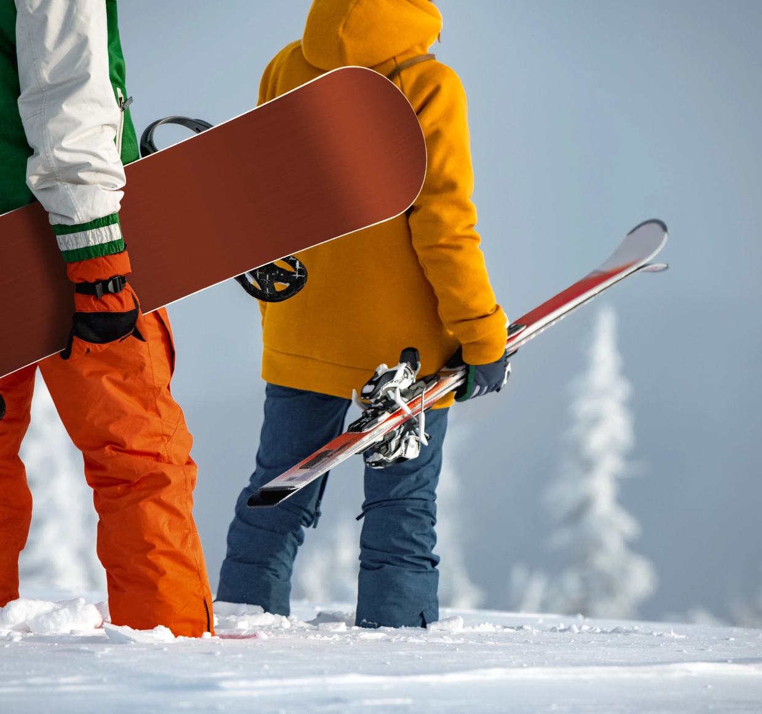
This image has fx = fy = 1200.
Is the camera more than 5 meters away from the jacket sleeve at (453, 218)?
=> no
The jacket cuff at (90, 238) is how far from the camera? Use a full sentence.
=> The camera is separated from the jacket cuff at (90, 238) by 1.97 meters.
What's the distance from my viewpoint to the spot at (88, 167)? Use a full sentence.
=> From where the picture was taken, the spot at (88, 167) is about 1.93 meters away.
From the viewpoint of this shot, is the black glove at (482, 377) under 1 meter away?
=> no
